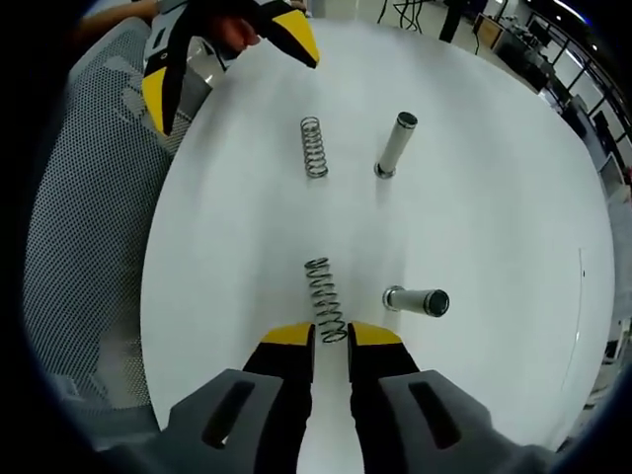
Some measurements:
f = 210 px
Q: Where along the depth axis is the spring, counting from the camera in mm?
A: 124
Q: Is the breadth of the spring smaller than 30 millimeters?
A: yes
